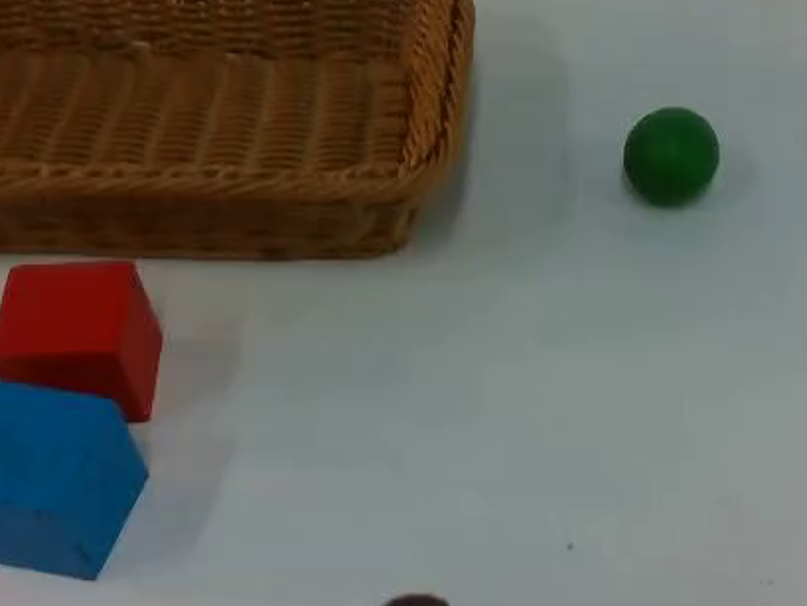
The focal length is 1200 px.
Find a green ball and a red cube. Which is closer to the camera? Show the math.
Green ball: at (671, 156), depth ~ 54.0 cm
Red cube: at (72, 334), depth ~ 45.9 cm
Comparison: 45.9 < 54.0
Closer to the camera: red cube
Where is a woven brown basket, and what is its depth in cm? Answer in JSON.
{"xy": [442, 101], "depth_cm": 52.4}
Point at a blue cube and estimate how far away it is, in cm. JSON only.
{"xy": [38, 478], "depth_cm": 41.5}
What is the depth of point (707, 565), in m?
0.444
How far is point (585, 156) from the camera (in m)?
0.592
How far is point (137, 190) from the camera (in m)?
0.493
